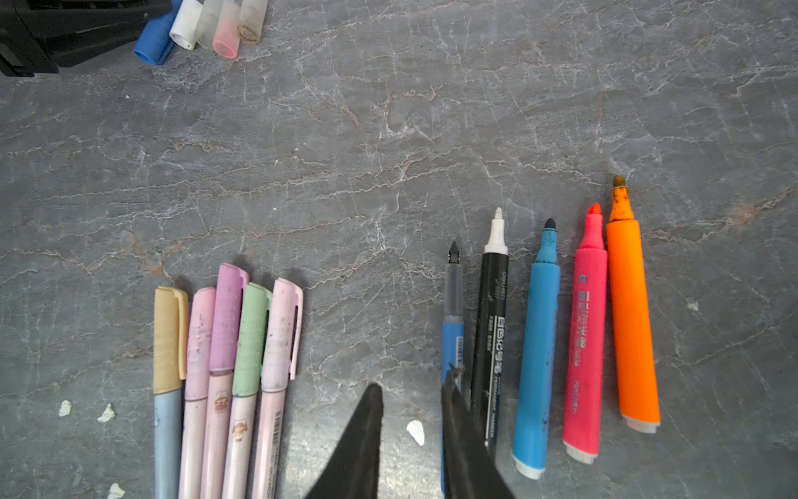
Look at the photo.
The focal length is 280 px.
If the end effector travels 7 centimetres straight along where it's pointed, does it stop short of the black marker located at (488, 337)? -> No.
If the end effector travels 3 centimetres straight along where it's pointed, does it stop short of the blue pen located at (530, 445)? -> No.
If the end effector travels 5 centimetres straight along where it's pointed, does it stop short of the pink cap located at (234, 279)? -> Yes.
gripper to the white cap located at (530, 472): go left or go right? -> right
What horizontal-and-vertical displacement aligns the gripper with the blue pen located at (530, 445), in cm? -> right: 5.9, then down: 5.6
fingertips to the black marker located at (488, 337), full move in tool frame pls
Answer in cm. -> right: 4.3, then down: 2.0, then forward: 4.7
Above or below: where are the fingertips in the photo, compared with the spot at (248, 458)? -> Above.
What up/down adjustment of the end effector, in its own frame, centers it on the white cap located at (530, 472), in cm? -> down: 6.4
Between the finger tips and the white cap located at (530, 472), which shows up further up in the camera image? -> The finger tips.
